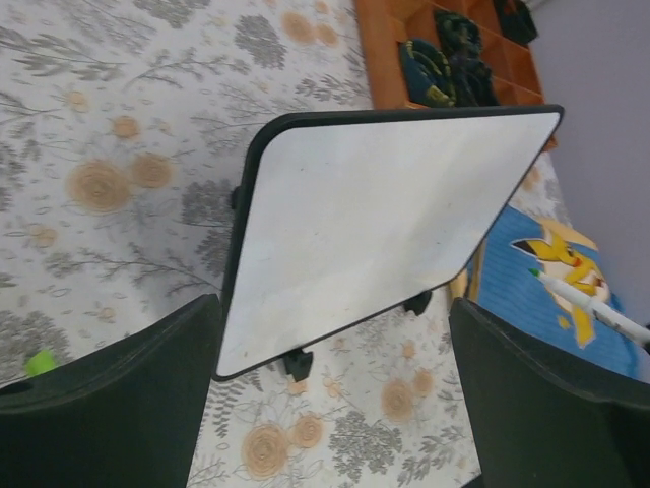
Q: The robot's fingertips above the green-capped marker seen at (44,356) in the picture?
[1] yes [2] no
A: 1
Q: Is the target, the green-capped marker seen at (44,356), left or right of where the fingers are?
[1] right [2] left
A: 2
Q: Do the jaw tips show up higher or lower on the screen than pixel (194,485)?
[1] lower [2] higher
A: 2
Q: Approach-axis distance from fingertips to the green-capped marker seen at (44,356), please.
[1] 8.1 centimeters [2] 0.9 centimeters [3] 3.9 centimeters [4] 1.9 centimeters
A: 3
